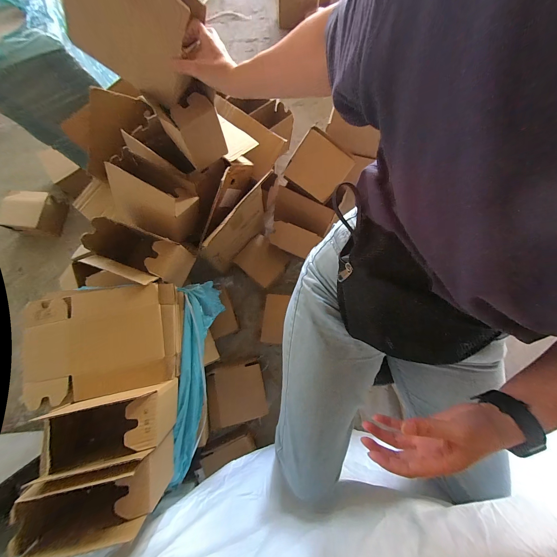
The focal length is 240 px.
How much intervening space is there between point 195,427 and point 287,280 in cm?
59.7

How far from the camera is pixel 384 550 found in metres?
0.34

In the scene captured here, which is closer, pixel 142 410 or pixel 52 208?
pixel 142 410

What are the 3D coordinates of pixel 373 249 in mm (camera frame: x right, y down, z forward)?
(122, -37, 311)

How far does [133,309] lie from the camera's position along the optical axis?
0.51m

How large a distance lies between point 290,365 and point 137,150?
641mm

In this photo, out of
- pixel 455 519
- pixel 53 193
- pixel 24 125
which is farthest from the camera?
pixel 53 193

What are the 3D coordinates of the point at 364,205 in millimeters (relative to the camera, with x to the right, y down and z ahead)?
(113, -97, 320)

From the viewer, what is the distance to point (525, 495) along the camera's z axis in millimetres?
386

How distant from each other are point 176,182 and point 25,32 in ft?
1.56

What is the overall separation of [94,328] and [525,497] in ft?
2.63

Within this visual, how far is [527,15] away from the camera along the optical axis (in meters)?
0.14

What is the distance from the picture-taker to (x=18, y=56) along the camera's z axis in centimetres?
56.2

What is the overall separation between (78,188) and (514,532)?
5.300 ft

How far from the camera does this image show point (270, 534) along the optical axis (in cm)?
39.2

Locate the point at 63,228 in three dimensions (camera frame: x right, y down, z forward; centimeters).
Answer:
(-96.0, -22.3, 108.7)

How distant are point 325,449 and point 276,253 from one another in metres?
0.74

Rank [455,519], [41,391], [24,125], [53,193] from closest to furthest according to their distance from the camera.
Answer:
1. [455,519]
2. [41,391]
3. [24,125]
4. [53,193]

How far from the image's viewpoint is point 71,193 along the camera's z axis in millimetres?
1078

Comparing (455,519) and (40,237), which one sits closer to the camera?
(455,519)

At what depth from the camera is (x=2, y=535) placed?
687 mm

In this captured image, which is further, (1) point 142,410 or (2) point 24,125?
(2) point 24,125

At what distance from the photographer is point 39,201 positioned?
3.305 feet
